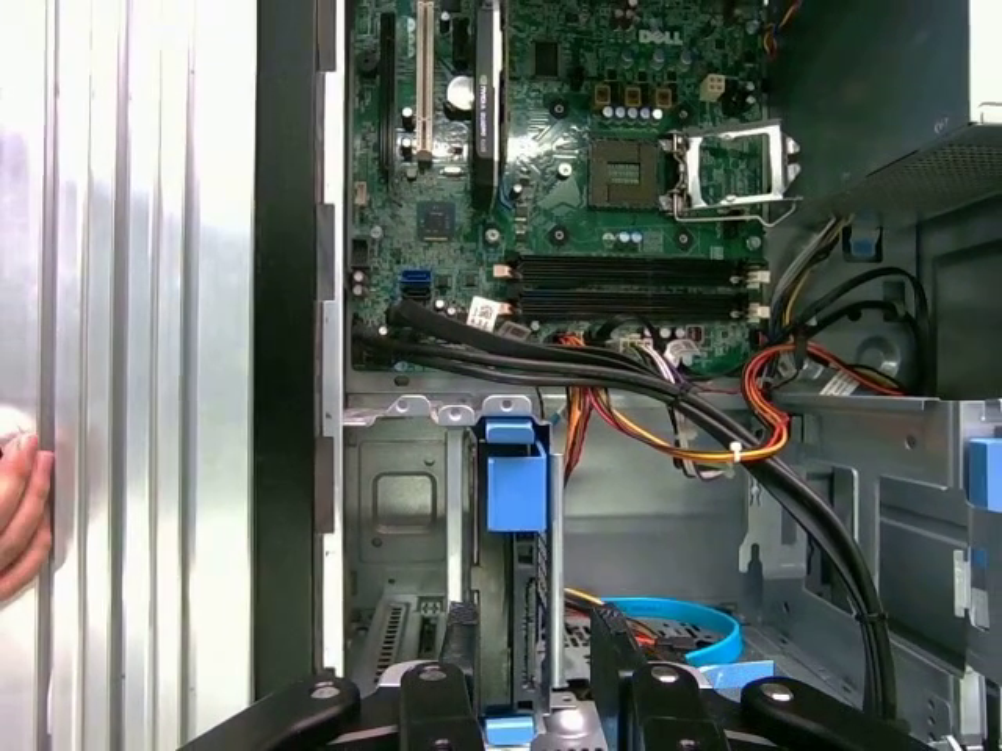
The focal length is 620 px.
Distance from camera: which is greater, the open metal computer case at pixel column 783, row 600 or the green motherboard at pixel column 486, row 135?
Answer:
the open metal computer case
